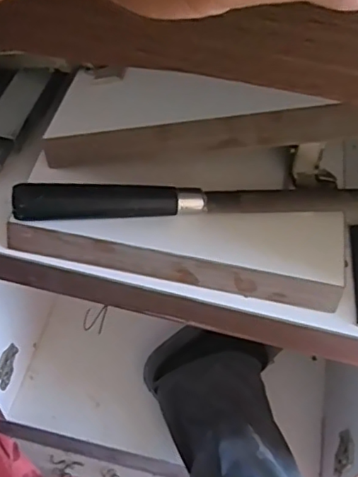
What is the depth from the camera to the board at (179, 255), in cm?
37.3
